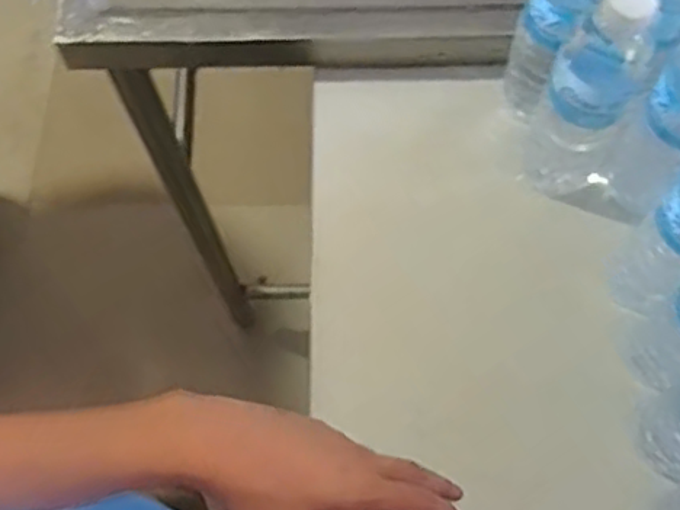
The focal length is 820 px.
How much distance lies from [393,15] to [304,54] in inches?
3.34

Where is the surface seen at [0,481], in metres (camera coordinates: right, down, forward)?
(-0.160, 0.107, 0.397)

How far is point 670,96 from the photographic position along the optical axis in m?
0.550

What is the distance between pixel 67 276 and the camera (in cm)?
170.3

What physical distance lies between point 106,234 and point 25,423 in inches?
51.82

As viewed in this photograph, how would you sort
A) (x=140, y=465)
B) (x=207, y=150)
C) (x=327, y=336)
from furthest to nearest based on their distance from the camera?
(x=207, y=150)
(x=327, y=336)
(x=140, y=465)

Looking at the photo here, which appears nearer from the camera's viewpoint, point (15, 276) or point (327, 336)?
point (327, 336)

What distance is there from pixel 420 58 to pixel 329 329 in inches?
10.11

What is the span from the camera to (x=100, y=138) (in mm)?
1863

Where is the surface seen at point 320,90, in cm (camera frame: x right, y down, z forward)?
(-1.7, -14.6, 73.1)

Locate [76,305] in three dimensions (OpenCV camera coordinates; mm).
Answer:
(-537, 104, 1704)

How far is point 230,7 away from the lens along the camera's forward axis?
2.370ft

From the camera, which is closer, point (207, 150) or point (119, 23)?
point (119, 23)

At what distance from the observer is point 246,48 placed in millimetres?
712

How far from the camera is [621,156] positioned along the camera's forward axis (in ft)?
2.190

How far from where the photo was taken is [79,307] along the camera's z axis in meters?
1.701

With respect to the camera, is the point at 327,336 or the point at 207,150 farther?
the point at 207,150

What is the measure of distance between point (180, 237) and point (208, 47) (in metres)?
0.983

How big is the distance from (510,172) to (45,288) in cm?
126.4

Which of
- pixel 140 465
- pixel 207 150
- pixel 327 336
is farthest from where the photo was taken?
pixel 207 150

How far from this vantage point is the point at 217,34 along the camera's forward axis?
0.707 metres

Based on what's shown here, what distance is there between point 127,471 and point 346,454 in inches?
4.73

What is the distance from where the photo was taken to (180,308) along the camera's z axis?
5.489 feet
